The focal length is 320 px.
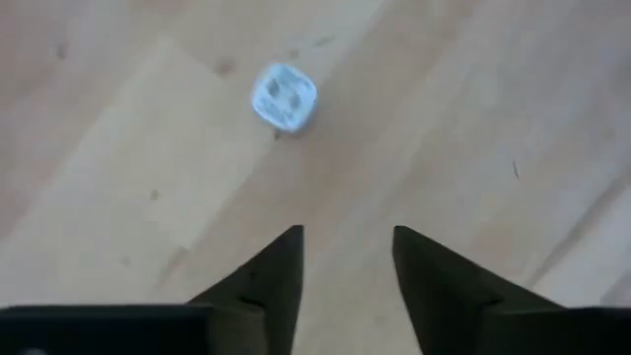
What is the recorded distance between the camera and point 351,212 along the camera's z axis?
0.647 feet

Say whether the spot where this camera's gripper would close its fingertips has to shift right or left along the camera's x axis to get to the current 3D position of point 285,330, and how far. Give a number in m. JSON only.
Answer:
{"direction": "left", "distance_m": 0.018}

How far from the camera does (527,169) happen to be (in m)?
0.197

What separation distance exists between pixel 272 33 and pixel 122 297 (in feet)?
0.615

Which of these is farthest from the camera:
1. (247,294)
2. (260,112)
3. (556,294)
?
(556,294)

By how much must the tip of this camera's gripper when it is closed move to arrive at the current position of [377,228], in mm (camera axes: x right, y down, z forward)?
(27, 10, 89)

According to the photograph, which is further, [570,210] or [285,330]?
[570,210]

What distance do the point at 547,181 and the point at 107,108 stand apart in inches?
10.73

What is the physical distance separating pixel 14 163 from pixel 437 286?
0.799 ft

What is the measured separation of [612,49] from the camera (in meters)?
0.191

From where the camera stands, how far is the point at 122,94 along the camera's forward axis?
188 millimetres

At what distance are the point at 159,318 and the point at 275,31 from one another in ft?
0.602

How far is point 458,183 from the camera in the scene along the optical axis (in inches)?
7.75

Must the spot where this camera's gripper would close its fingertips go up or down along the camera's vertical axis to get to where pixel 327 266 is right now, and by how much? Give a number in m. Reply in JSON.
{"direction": "down", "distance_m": 0.035}

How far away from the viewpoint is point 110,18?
18.4 cm

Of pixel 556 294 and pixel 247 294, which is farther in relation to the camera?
pixel 556 294

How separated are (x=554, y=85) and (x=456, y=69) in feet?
0.201

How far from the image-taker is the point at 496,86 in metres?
0.192

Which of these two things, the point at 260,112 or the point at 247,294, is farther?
the point at 260,112

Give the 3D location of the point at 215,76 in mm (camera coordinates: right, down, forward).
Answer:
(-61, -62, 189)

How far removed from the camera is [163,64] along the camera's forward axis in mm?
187

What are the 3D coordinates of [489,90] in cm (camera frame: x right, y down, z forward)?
(10.4, -5.5, 19.2)

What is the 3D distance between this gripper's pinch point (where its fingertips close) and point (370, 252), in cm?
9.6

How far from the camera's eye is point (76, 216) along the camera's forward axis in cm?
19.4

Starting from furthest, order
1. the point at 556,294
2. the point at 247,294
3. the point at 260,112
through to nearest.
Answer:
1. the point at 556,294
2. the point at 260,112
3. the point at 247,294

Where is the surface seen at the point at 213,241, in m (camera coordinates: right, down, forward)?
(-0.065, 0.037, 0.197)

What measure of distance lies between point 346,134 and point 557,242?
0.495ft
